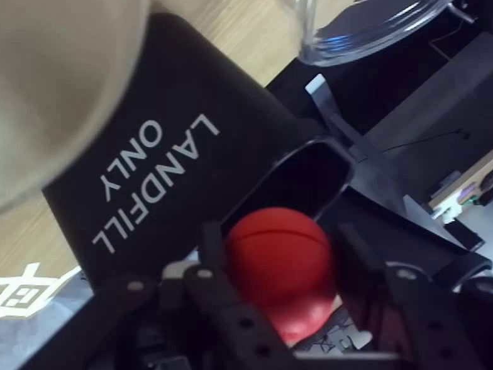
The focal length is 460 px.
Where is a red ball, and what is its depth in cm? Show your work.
Location: (276, 242)
Edges: (240, 221), (330, 313)
Size in pixels = √((330 - 240)² + (313 - 221)²) = 129 px
Real size ≈ 4.2 cm
Distance from the camera = focal length · real size / size in pixels = 460 · 4.2 / 129 = 15.0 cm
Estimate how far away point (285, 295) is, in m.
0.146
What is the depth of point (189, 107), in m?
0.282
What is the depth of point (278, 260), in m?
0.147
